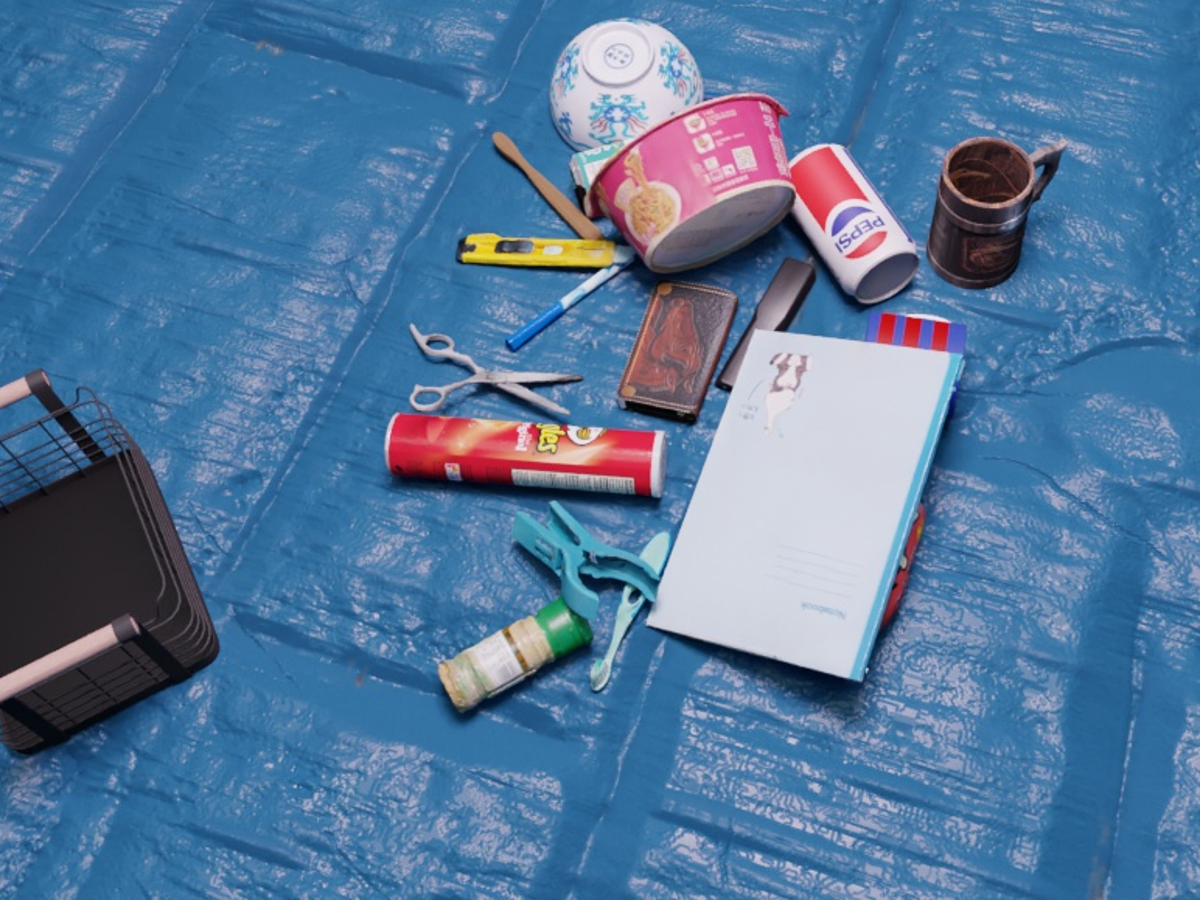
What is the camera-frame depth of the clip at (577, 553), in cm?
106.6
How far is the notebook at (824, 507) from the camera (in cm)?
105.4
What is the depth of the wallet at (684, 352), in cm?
118.0
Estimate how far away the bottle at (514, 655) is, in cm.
103.5
